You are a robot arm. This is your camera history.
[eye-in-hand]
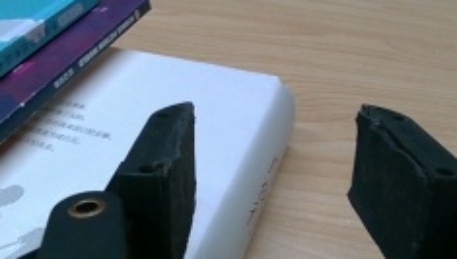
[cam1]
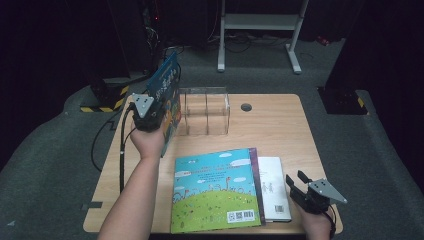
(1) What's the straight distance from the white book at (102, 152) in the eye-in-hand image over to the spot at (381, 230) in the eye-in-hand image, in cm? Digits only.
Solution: 10.6
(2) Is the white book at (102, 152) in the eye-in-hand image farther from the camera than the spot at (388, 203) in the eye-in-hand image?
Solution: Yes.
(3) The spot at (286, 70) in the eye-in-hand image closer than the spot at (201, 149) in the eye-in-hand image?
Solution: No.
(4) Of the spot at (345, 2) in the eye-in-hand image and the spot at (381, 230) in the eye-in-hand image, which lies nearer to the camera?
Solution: spot at (381, 230) in the eye-in-hand image
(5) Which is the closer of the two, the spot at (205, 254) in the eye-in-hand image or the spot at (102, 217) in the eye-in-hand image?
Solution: spot at (102, 217) in the eye-in-hand image
